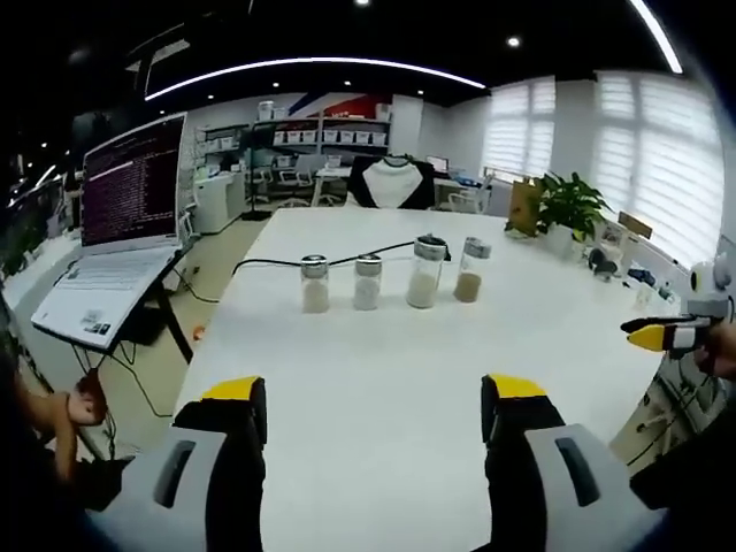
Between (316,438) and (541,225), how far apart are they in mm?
1276

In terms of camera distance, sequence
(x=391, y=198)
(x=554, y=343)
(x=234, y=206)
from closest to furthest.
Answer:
(x=554, y=343) < (x=391, y=198) < (x=234, y=206)

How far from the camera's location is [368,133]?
4.286 m

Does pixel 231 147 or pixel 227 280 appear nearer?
pixel 227 280

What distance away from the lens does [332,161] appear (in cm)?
409.8

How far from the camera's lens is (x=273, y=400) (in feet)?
0.780

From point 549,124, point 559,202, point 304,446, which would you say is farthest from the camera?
point 549,124

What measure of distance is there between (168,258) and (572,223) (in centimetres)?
125.7

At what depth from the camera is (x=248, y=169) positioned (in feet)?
10.293

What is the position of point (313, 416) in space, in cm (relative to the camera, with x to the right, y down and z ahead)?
(-7.0, 15.9, 22.9)

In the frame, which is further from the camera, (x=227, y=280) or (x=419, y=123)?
(x=419, y=123)

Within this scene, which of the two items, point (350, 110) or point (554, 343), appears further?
point (350, 110)

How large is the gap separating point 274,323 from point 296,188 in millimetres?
4208

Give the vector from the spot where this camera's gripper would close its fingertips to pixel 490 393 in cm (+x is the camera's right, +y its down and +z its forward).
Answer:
(5.3, 0.2, -3.5)

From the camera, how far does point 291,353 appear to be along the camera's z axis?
0.310 m

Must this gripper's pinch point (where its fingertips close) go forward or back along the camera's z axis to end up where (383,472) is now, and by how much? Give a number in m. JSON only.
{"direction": "forward", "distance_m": 0.053}

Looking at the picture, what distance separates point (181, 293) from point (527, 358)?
7.371 feet

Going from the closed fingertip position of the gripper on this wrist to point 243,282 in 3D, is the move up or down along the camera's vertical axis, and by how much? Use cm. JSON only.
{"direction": "up", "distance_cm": 3.3}

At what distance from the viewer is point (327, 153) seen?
4371 millimetres

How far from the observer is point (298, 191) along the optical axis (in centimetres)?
404.1

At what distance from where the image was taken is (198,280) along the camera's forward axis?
1725 mm

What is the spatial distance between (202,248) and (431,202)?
8.354 feet

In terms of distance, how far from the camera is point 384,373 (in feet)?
0.975

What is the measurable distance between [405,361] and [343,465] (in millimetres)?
168

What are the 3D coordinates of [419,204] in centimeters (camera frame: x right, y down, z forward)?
(22.1, -36.1, 120.5)

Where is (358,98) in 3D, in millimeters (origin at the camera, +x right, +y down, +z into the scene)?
(-380, -3654, 4068)

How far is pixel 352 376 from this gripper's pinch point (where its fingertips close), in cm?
18.5
